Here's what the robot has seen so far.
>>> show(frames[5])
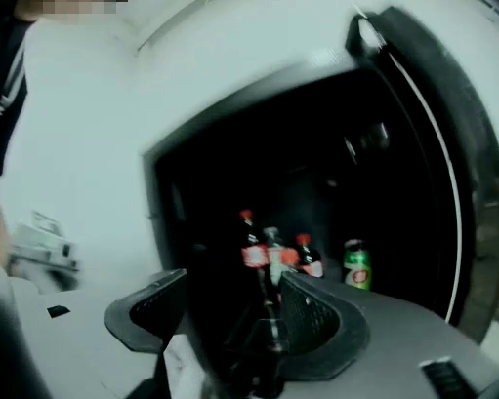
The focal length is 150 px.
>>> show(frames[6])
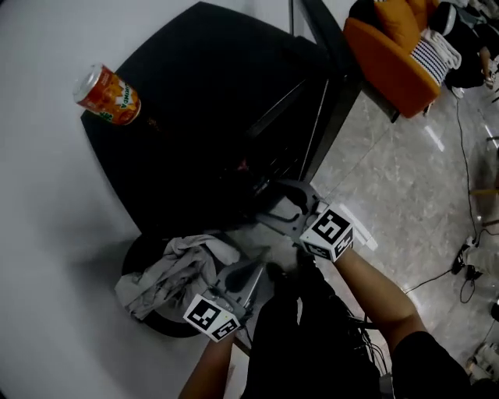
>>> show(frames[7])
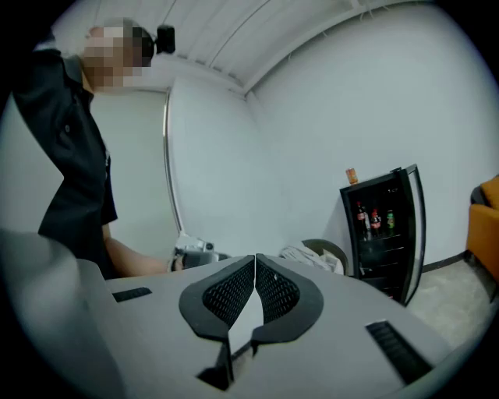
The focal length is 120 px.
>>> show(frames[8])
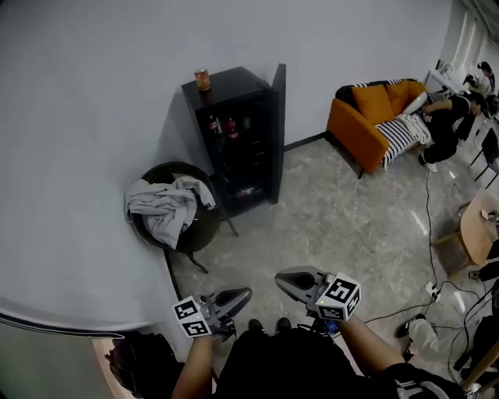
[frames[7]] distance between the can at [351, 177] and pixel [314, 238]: 71.4 cm
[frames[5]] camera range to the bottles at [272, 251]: 34.5 cm
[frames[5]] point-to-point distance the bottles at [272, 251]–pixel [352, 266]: 17.5 cm
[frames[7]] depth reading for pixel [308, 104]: 98.7 cm
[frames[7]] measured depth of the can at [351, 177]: 67.1 cm
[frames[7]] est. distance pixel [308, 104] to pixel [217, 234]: 151.1 cm
